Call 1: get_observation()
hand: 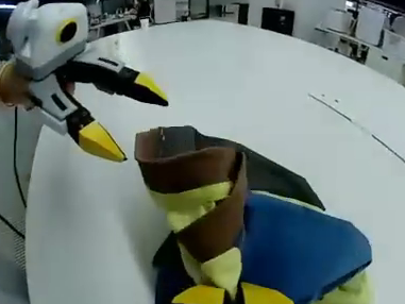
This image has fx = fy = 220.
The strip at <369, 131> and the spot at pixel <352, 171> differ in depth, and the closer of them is the spot at pixel <352, 171>.
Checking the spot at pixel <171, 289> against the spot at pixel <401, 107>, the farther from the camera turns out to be the spot at pixel <401, 107>.
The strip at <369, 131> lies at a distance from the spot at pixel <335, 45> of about 286.9 centimeters.
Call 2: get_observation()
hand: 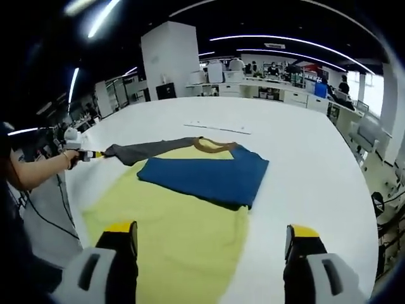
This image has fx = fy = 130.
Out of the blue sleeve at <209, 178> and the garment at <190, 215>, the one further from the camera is the blue sleeve.
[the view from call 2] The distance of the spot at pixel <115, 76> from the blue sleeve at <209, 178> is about 706.1 centimeters.
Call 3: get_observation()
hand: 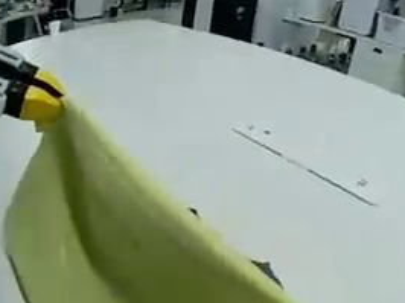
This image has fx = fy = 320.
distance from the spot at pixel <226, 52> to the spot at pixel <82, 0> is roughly 599.8 centimeters
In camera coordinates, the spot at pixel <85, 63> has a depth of 100.7 centimeters.
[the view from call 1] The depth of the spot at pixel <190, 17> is 579.3 centimeters.
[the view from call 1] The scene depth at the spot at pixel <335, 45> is 239.1 centimeters.
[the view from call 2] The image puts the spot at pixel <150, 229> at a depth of 20.5 centimeters.
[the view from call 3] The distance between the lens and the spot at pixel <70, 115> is 28.3 centimeters.
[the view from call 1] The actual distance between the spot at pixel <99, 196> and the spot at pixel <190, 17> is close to 686.5 centimeters.
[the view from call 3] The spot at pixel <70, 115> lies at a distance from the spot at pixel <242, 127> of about 37.0 centimeters.
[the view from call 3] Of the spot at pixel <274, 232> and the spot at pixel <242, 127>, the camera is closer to the spot at pixel <274, 232>.
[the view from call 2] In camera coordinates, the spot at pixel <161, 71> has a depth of 236.6 centimeters.
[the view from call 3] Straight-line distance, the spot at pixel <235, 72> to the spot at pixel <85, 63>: 50.7 centimeters.
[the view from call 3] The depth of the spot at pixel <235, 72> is 90.4 centimeters.
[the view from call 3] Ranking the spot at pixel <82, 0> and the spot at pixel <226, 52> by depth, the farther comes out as the spot at pixel <82, 0>.
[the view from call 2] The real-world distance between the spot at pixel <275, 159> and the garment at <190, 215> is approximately 25.3 centimeters.
